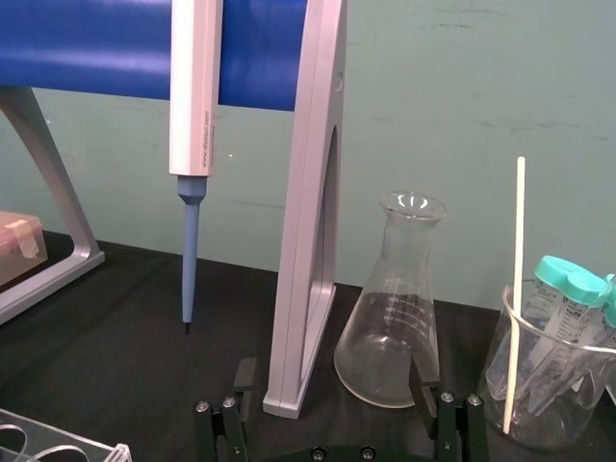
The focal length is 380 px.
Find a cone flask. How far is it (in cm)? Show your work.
Pixel: (390, 308)
Opposite edges: (385, 407), (391, 195)
Size in pixels = sqrt((391 - 385)^2 + (407 - 195)^2) = 212 px
Actual size ≈ 15.5 cm
Distance = focal length * actual size / size in pixels = 380 * 15.5 / 212 = 27.8 cm
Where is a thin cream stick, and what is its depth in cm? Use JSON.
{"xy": [517, 290], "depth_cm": 26.3}
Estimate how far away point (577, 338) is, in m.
0.232
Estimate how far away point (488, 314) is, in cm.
39.0
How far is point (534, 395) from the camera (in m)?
0.243
